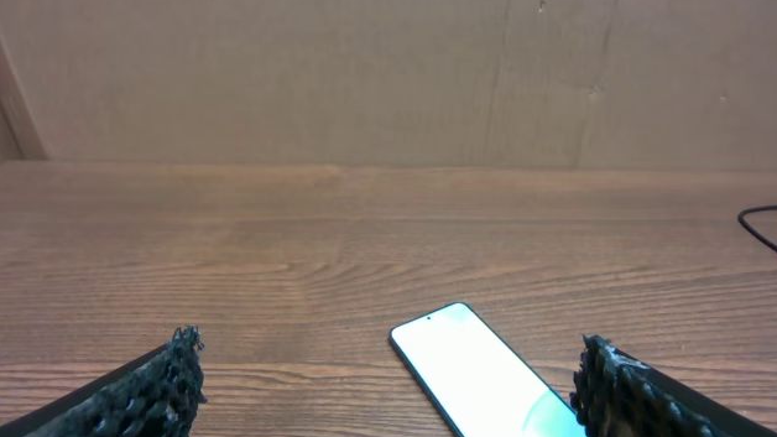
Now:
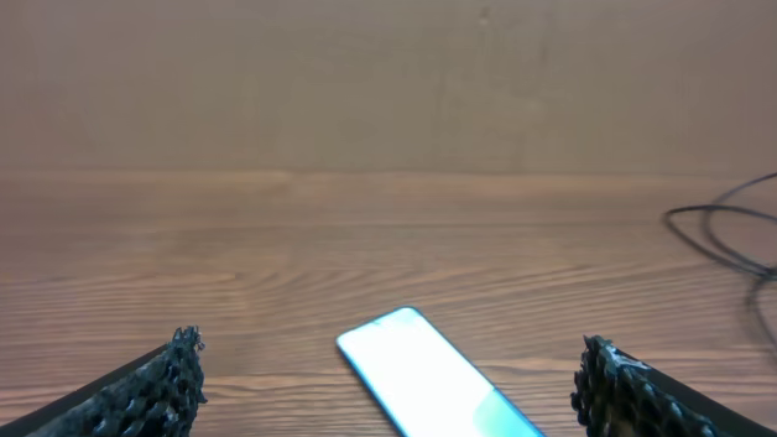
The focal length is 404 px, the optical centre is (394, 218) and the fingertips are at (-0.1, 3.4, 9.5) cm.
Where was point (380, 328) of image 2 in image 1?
[432, 323]
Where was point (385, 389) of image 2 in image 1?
[435, 385]
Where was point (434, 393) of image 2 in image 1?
[487, 391]
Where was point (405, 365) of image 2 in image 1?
[457, 362]
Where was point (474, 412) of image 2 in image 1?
[527, 413]
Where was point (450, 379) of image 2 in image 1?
[504, 378]
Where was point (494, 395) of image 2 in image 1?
[549, 397]
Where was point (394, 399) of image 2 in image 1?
[446, 394]
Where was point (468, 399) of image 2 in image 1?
[520, 399]
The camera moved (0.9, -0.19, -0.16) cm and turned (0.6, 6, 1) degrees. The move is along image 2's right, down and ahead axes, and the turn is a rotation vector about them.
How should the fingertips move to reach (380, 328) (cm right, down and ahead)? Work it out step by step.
In image 1: (432, 323)
Lens distortion: small
Without the rotation = (432, 323) rotated by (-0.6, -6, -1) degrees = (391, 327)
Disparity in x = 391 - 380 = 11 px
Pixels from centre = 391 - 394 = -3 px
Depth = (focal length · move right - pixels from centre · move ahead) / disparity = (404 · 0.9 - (-3) · (-0.16)) / 11 = (363.6 - 0.48) / 11 = 363.12 / 11 = 33.0 cm
Right of the camera = (x - centre x) · depth / focal length = (380 - 394) · 33.0 / 404 = -1.1 cm
Down from the camera = (y - centre y) · depth / focal length = (328 - 218) · 33.0 / 404 = 9.0 cm
Offset = (right, down, depth) - fingertips = (-1.1, 9.0, 33.0) - (-0.1, 3.4, 9.5) = (-1.0, 5.6, 23.5) cm
Would closing now pinch that exact spot? no
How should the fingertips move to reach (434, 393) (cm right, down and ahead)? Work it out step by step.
In image 1: (487, 391)
Lens distortion: small
Without the rotation = (487, 391) rotated by (-0.6, -6, -1) degrees = (447, 391)
Disparity in x = 447 - 434 = 13 px
Pixels from centre = 447 - 394 = 53 px
Depth = (focal length · move right - pixels from centre · move ahead) / disparity = (404 · 0.9 - 53 · (-0.16)) / 13 = (363.6 - (-8.48)) / 13 = 372.08 / 13 = 28.6 cm
Right of the camera = (x - centre x) · depth / focal length = (434 - 394) · 28.6 / 404 = 2.8 cm
Down from the camera = (y - centre y) · depth / focal length = (393 - 218) · 28.6 / 404 = 12.4 cm
Offset = (right, down, depth) - fingertips = (2.8, 12.4, 28.6) - (-0.1, 3.4, 9.5) = (2.9, 9.0, 19.1) cm
Would closing now pinch that exact spot? no
